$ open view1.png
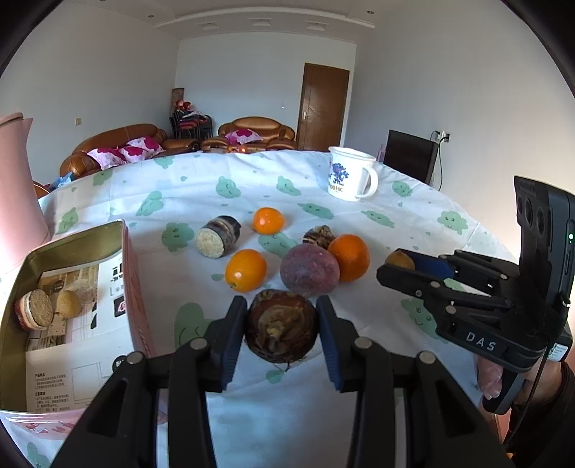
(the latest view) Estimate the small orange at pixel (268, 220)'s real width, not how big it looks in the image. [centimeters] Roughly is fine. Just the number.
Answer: 4
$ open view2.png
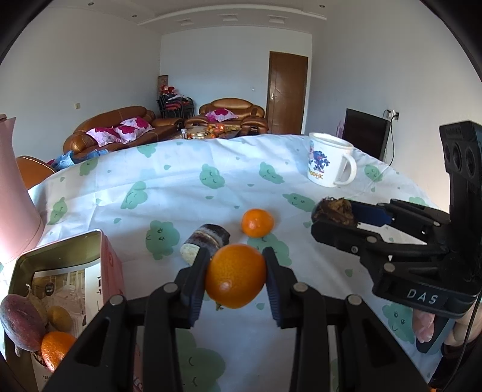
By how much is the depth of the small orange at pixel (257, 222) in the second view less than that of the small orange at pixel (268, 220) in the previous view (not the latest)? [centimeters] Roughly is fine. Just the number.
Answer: 6
